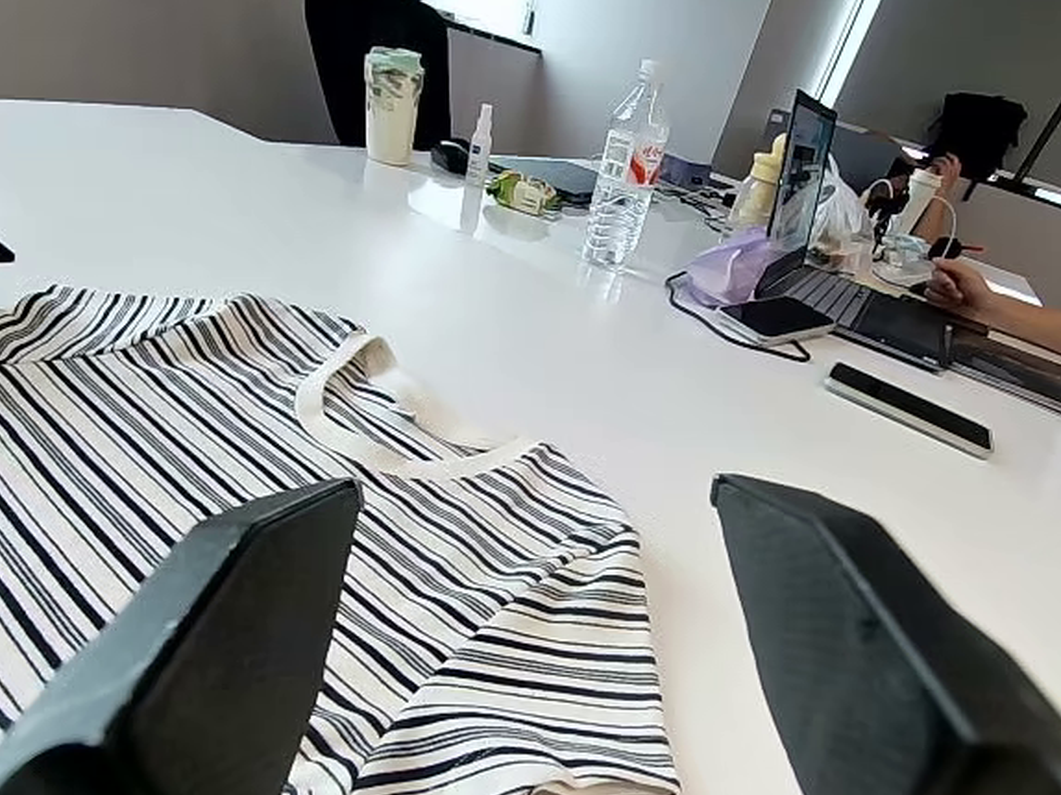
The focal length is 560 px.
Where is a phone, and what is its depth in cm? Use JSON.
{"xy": [908, 411], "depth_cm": 55.9}
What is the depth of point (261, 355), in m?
0.363
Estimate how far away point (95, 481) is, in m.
0.253
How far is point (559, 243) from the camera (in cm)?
79.7
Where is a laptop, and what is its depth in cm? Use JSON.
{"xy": [797, 165], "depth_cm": 82.0}
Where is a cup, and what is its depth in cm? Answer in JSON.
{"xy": [394, 106], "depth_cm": 88.4}
